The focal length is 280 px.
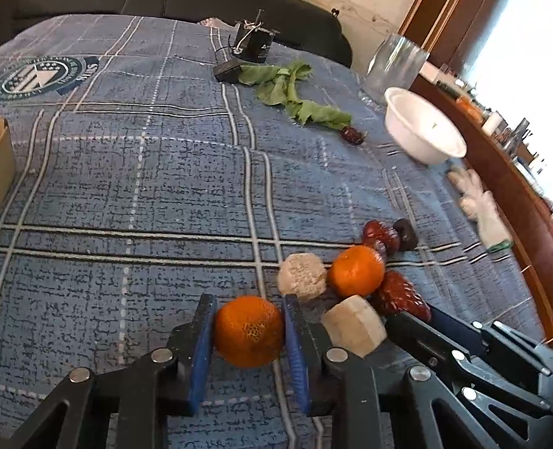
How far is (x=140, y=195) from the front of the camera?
153 mm

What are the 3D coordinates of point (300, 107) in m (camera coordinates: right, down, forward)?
(0.029, -0.129, 0.287)

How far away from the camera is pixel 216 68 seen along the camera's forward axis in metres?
0.29

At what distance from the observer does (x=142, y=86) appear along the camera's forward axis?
232 mm

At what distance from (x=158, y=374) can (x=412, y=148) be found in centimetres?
38.9

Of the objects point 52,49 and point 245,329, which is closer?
point 245,329

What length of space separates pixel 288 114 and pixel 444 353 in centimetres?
26.6

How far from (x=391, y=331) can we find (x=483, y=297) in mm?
176

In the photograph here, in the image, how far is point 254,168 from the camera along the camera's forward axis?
0.19 meters

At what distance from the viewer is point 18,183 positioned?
118 millimetres

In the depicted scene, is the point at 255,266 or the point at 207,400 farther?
the point at 255,266

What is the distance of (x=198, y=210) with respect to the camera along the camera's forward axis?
0.16 metres

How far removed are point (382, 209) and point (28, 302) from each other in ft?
0.85

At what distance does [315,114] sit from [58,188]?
0.838 feet

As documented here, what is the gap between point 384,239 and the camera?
0.20 metres

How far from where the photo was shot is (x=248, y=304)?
0.357ft

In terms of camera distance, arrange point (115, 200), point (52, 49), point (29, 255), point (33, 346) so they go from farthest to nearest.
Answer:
1. point (52, 49)
2. point (115, 200)
3. point (29, 255)
4. point (33, 346)

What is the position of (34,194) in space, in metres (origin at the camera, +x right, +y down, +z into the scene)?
(-0.146, -0.020, 0.121)

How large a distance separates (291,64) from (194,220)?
0.34 m

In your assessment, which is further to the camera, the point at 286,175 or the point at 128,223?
the point at 286,175

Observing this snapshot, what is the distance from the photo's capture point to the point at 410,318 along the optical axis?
13.6 cm

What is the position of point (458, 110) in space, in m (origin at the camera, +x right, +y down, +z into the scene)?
(0.607, -0.372, 0.715)

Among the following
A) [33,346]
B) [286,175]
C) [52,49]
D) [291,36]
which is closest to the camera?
[33,346]
